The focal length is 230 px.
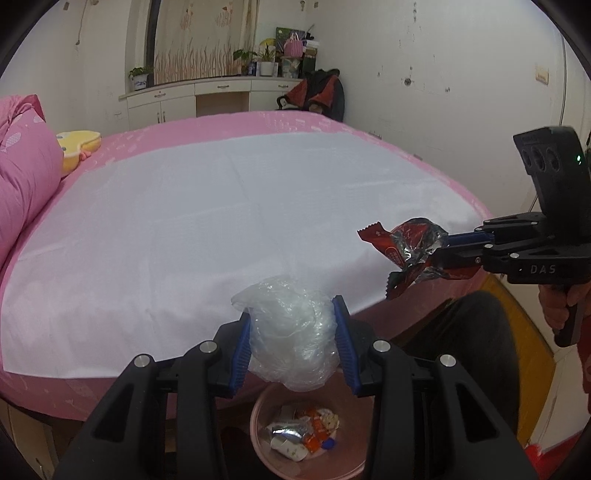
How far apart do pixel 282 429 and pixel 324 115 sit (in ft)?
7.678

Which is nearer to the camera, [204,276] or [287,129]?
[204,276]

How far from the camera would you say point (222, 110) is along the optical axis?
88.24 inches

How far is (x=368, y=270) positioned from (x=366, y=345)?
26.6cm

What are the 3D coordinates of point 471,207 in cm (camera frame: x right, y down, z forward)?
(52.3, -11.5, 51.9)

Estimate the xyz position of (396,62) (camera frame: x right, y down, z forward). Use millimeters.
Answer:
(808, -1461, 1232)

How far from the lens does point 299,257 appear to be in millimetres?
325

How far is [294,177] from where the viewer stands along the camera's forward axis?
0.523 metres

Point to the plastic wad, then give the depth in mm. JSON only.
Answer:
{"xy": [292, 332], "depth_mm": 93}

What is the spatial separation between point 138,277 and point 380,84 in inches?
82.36

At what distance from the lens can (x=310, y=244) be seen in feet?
1.138

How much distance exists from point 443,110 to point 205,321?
1703 millimetres

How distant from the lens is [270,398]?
0.376 m

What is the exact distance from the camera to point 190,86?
177.1cm

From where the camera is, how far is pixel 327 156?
2.173 ft

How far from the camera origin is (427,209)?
0.463 meters

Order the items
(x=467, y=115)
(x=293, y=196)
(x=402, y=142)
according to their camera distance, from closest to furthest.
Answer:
(x=293, y=196) < (x=467, y=115) < (x=402, y=142)

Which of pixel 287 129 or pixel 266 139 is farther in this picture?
pixel 287 129
